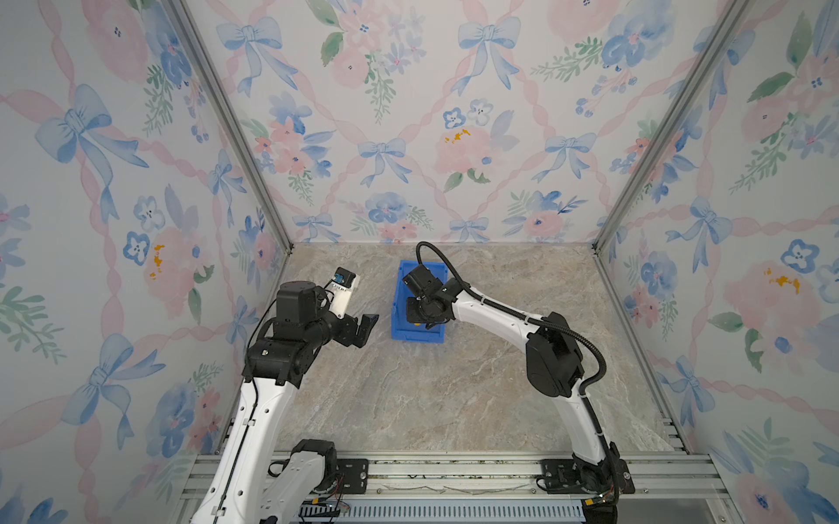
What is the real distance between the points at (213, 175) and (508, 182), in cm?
85.0
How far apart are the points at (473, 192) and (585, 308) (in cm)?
52.5
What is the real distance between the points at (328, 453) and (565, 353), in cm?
50.8
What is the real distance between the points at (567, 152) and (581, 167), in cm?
7.7
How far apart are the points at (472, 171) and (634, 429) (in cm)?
83.9
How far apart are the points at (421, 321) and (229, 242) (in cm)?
59.0
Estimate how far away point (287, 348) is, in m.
0.48
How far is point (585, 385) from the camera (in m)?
0.56
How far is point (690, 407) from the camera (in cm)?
84.0
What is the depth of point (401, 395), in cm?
87.9
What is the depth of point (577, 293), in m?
1.09
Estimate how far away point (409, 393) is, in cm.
88.0
